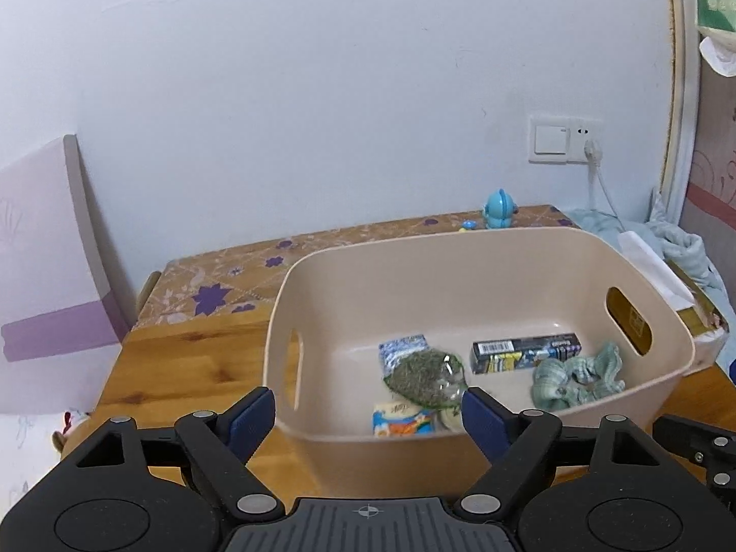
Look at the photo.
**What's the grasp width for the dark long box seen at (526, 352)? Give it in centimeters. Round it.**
3 centimeters

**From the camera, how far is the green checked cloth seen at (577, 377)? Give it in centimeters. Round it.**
30 centimeters

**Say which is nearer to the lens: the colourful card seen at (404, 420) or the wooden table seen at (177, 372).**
the colourful card

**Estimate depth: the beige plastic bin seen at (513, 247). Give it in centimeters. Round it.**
34 centimeters

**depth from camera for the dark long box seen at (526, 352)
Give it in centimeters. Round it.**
33 centimeters

